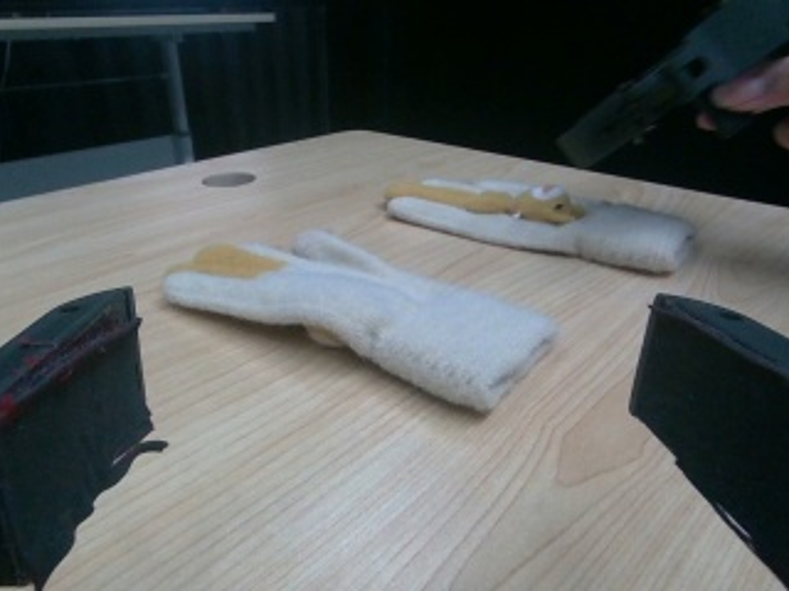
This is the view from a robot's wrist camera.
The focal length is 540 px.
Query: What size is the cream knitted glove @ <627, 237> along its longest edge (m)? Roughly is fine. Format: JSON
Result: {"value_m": 0.19}
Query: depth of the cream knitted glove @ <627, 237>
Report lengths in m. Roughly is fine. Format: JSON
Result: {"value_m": 0.31}
